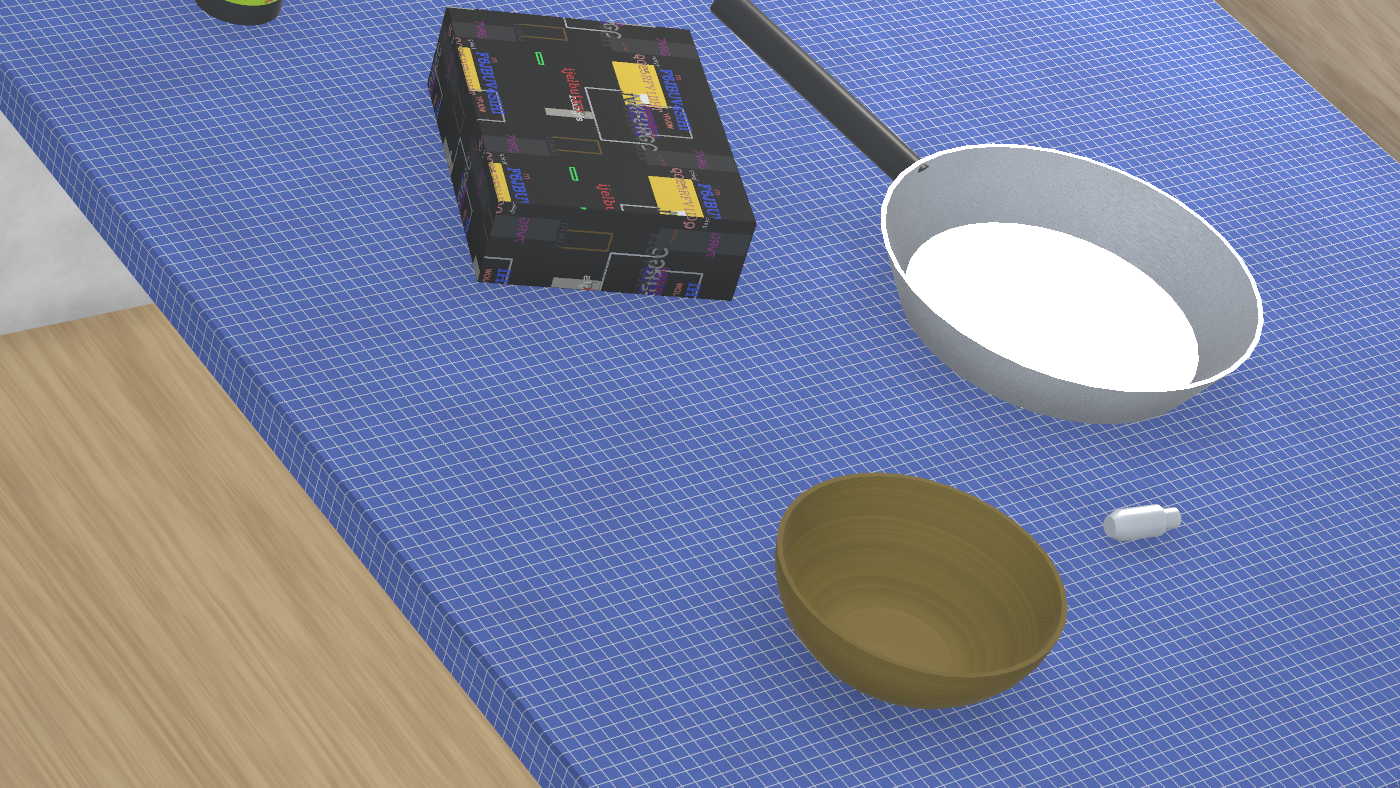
Q1. From this vantage point, how far off is the bowl @ (916, 589) (m)?
A1. Looks like 2.09 m.

Q2. The surface at (1191, 342): less than 6 m from camera?
A2. yep

Q3. Estimate the real-world distance between the surface at (1106, 383) and the box @ (588, 156). (in m)
A3. Straight line: 0.34 m.

Q4. How far from the camera would you say the pan @ (1041, 263) is (m)?
A4. 2.37 m or so.

Q5. Tell me the distance between the camera and the box @ (588, 156). (in m)
A5. Close to 2.24 m.

Q6. Of the surface at (446, 730) and the plug @ (1141, 522), which lies nearer to the camera?
A6. The plug @ (1141, 522) is in front.

